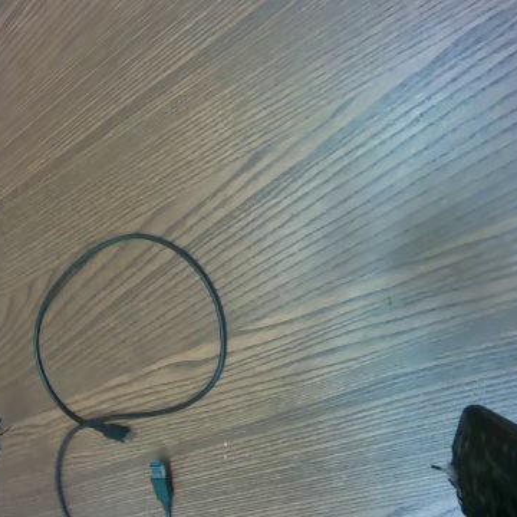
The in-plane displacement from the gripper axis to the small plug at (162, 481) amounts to 6.0 centimetres left and 27.9 centimetres down.
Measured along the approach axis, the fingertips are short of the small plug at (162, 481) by 21.7 centimetres.
